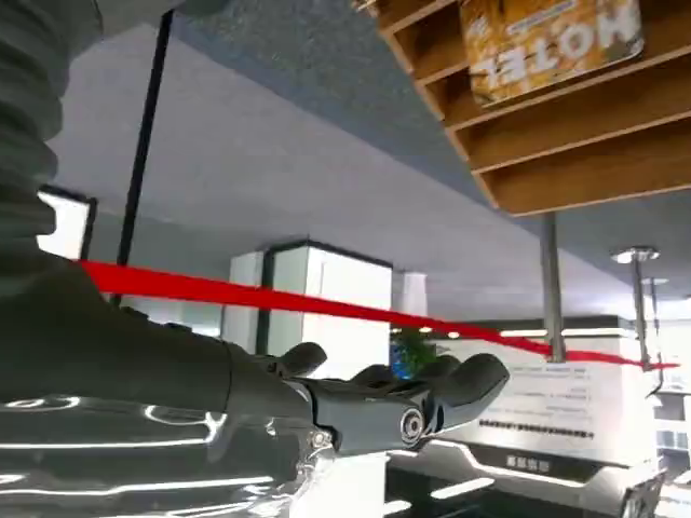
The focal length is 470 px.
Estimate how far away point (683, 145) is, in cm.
18.0
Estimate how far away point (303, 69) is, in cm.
149.5
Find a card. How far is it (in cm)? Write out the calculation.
Position in the image: (545, 39)
Edge pixels: (465, 53), (638, 53)
Span in pixels = 638 − 465 = 173 px
Physical span ≈ 5.5 cm
Depth = focal length × physical span ÷ span in pixels = 470 × 5.5 ÷ 173 = 14.9 cm
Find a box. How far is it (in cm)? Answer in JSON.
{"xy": [601, 107], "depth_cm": 17.7}
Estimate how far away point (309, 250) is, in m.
3.326
